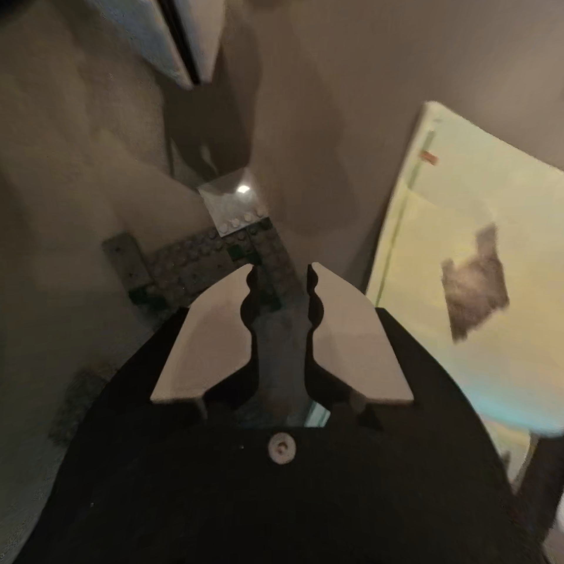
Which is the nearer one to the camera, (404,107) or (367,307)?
(367,307)

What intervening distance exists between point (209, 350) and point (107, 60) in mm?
176

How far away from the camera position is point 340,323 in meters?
0.087

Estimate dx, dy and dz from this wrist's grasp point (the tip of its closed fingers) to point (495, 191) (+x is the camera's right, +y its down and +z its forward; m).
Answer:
(0.151, -0.056, 0.024)

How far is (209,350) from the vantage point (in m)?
0.076

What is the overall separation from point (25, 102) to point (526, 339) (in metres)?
0.344

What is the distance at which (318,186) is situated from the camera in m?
0.155

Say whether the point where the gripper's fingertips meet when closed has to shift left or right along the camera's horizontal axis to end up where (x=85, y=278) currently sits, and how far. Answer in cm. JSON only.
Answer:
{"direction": "left", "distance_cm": 11.9}

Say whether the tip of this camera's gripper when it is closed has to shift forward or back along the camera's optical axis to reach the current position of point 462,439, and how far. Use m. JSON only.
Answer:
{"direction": "back", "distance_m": 0.090}

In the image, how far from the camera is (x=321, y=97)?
0.150m

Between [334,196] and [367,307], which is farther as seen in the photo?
[334,196]

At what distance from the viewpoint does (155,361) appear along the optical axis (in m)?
0.072

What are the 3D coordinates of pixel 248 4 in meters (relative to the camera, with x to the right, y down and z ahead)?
(-0.020, -0.164, 0.140)

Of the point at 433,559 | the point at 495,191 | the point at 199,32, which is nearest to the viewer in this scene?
the point at 433,559

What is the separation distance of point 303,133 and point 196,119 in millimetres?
66

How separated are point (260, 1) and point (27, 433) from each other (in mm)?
299

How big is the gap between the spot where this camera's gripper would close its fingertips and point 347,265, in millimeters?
48

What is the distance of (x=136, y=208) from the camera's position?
143mm

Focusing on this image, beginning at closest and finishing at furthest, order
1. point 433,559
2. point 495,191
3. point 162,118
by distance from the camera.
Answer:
point 433,559 → point 162,118 → point 495,191

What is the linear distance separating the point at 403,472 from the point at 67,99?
21.9cm

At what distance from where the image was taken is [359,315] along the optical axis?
9.0 cm

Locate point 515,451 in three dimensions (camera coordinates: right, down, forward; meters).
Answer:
(0.183, 0.132, 0.185)

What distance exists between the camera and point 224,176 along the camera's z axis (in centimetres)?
14.7

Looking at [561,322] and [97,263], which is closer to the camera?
[97,263]

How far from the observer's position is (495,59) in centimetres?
16.1

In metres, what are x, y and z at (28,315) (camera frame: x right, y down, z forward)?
(-0.151, 0.020, 0.141)

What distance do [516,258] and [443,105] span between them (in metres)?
0.119
